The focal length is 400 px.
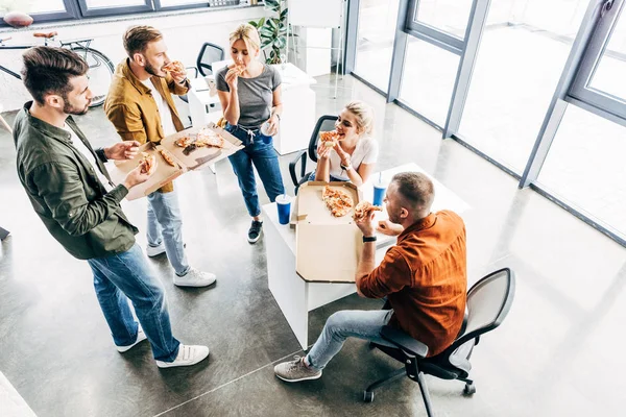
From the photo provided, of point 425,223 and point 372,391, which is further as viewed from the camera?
point 372,391

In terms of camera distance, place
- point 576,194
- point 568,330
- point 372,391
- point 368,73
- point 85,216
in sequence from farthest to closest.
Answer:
point 368,73, point 576,194, point 568,330, point 372,391, point 85,216

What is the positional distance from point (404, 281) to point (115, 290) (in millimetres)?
1673

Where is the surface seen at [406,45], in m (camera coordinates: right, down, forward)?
(1.29, -2.25, 5.49)

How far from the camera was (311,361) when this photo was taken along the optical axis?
2381 millimetres

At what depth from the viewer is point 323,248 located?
2.13m

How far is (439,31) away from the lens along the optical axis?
4.84 metres

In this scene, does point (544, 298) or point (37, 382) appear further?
point (544, 298)

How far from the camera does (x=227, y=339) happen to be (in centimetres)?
272

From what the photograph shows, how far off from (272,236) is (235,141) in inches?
32.1

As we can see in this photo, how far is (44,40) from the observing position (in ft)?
17.0

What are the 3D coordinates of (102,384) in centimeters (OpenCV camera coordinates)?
(-129, 108, 246)

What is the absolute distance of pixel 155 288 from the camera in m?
2.15

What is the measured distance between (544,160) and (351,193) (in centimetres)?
274

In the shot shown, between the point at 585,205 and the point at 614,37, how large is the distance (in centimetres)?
154

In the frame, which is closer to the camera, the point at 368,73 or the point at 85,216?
the point at 85,216

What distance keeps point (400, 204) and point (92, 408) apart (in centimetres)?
213

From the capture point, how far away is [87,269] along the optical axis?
323 cm

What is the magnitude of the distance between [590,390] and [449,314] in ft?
4.63

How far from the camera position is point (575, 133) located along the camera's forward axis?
15.5 ft

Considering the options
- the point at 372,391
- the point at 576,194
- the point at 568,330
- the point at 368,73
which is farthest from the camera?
the point at 368,73

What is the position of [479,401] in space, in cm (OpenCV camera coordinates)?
(100, 116, 239)

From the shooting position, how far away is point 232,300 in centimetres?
299
